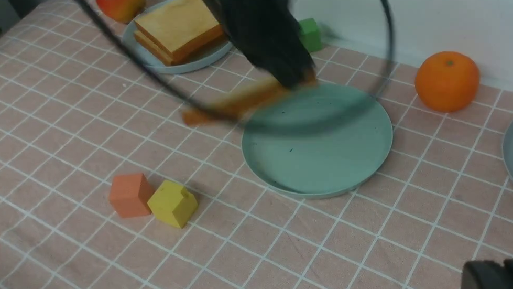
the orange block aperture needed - 50 millimetres
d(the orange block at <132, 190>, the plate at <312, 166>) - 216 millimetres
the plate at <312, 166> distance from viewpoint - 602 millimetres
